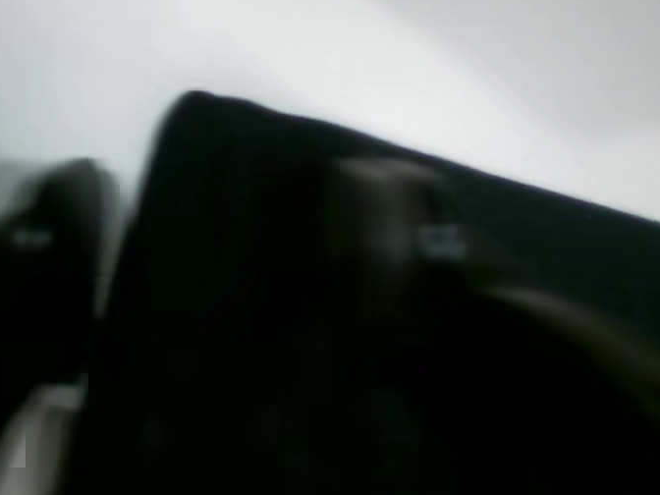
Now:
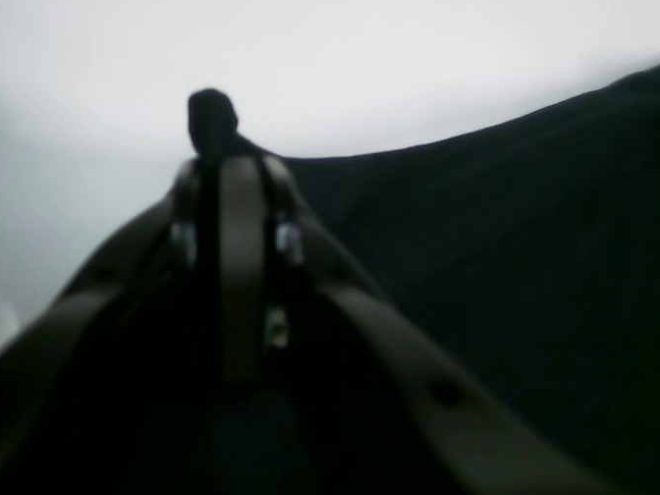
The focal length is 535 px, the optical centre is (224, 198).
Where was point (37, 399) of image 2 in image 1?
on the gripper
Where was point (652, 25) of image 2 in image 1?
out of view
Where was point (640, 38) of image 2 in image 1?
out of view
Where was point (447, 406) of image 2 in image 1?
on the gripper
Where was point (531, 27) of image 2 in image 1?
out of view
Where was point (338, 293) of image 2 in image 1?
on the gripper
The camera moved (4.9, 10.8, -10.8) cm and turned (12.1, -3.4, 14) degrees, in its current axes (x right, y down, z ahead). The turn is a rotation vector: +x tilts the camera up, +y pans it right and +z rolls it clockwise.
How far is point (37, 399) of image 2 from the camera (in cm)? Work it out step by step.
Same point in image 1: it moves with the camera, so can't triangulate
Estimated depth ~ 5.9 cm
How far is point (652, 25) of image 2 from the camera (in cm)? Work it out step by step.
Same point in image 1: out of view, so can't triangulate
Estimated depth ~ 19.2 cm
